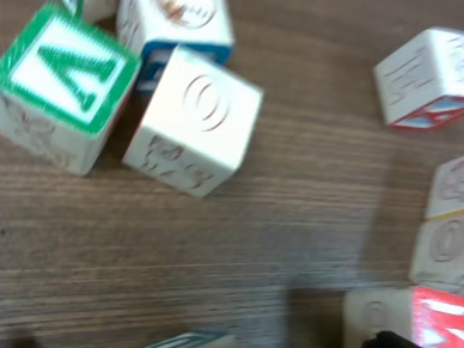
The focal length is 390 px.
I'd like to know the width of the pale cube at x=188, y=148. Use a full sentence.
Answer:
To fit around the pale cube at x=188, y=148, the fingers should spread 0.031 metres.
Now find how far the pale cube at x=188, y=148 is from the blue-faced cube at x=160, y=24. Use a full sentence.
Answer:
The blue-faced cube at x=160, y=24 and the pale cube at x=188, y=148 sit about 0.040 metres from each other.
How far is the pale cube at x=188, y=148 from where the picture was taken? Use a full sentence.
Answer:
The pale cube at x=188, y=148 has a depth from the camera of 0.109 metres.
